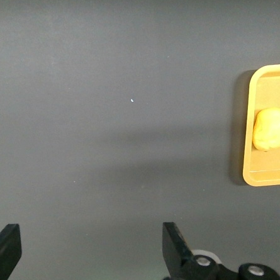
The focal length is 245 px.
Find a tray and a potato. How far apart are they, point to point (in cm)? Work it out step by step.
Tray: pixel (275, 177), depth ≈ 55.3 cm
Potato: pixel (270, 128), depth ≈ 49.6 cm
Difference across the image ≈ 11.9 cm
Depth difference = 55.3 - 49.6 = 5.7 cm
Distance = √(difference across the image² + depth difference²) = √(11.9² + 5.7²) = 13.2 cm
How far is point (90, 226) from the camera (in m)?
0.592
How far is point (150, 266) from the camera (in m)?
0.626
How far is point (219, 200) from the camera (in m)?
0.583
